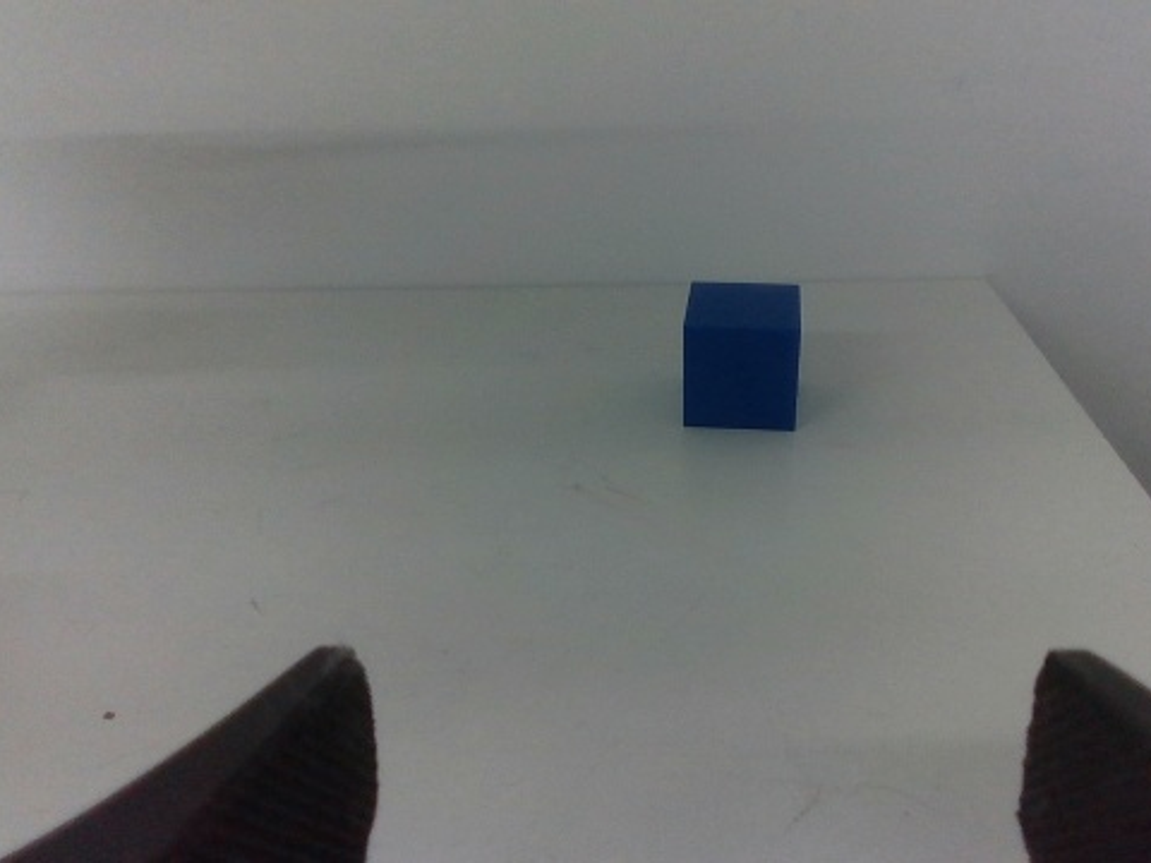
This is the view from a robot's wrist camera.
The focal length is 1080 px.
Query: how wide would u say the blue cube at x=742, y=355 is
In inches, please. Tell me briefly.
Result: Looks like 1.9 inches.
